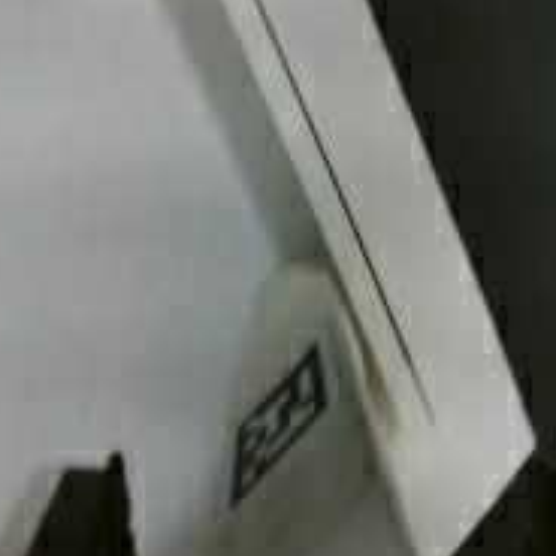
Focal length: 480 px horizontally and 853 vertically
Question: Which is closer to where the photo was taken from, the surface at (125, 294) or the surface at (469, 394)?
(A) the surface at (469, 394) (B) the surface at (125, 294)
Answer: A

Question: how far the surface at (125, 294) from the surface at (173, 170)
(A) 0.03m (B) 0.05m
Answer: A

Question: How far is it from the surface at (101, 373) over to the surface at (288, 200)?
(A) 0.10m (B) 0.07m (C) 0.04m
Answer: B

